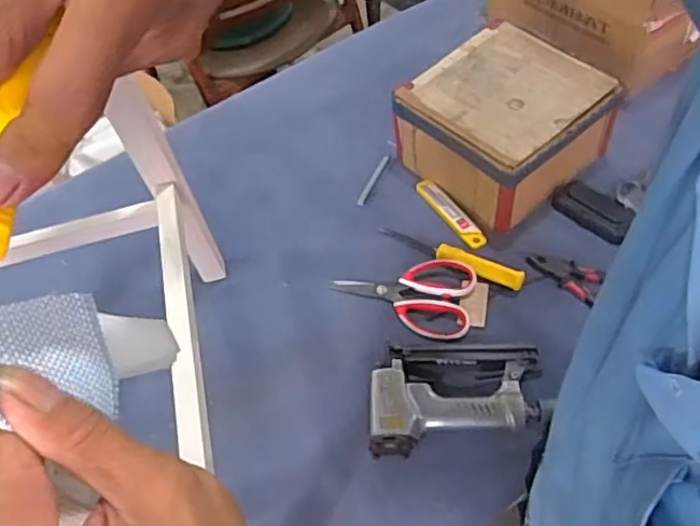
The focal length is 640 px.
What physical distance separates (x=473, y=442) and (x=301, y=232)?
14.68 inches

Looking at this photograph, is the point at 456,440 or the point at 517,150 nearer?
the point at 456,440

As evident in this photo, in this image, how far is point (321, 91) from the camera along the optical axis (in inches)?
43.02

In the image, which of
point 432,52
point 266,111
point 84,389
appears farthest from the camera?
point 432,52

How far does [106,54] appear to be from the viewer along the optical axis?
0.193m

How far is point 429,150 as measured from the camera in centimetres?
93.1

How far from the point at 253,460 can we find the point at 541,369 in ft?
1.147

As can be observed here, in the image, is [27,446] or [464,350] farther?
[464,350]

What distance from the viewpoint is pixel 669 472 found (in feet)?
0.886

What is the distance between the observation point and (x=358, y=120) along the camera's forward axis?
1065mm

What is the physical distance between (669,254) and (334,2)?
66.13 inches

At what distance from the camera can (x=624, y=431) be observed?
1.130ft

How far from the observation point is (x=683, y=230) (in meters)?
0.293

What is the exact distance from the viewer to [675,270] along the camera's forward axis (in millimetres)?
298

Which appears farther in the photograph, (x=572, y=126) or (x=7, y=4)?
(x=572, y=126)

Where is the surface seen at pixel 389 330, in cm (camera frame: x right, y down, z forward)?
(4.9, 8.4, 79.9)

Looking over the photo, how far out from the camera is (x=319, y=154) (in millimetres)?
1006

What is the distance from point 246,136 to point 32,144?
2.755 feet

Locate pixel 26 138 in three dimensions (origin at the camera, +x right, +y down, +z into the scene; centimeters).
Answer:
(-9.7, -3.7, 19.2)

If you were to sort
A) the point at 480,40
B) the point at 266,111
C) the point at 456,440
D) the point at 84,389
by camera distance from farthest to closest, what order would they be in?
the point at 266,111
the point at 480,40
the point at 456,440
the point at 84,389

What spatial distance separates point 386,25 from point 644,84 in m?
0.469

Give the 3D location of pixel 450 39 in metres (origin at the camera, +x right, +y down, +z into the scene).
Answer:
(0.184, -0.409, 1.164)

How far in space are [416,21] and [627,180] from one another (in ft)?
1.700
